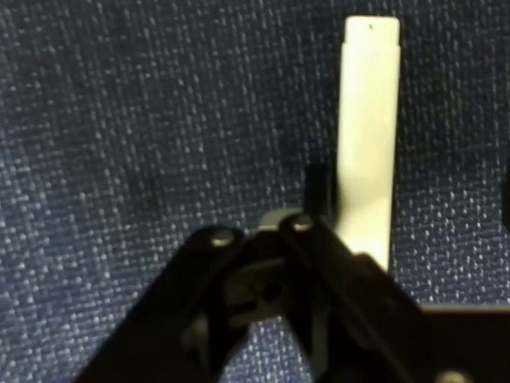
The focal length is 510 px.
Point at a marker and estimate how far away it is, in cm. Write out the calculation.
Location: (369, 128)
Edges: (337, 141), (395, 143)
Size in the image = √((395 - 337)² + (143 - 141)²) = 58 px
Real size ≈ 1.7 cm
Depth = focal length × real size / size in the image = 510 × 1.7 / 58 = 14.9 cm
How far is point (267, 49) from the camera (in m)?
0.146
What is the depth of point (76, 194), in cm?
15.4
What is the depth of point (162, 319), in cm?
9.0
